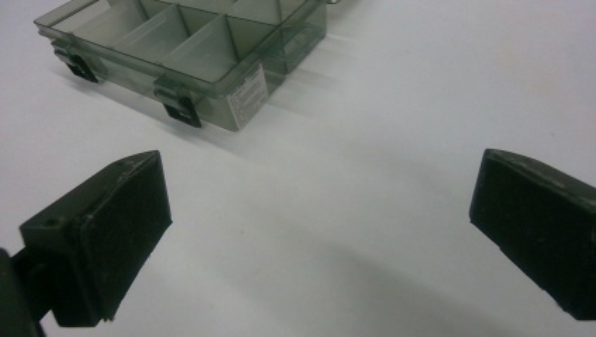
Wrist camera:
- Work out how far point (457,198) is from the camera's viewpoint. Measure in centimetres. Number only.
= 15.4
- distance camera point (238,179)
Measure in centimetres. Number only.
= 17.9
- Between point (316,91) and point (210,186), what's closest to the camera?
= point (210,186)
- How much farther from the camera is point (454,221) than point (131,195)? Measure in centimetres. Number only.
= 7.7
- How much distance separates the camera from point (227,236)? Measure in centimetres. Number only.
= 15.8
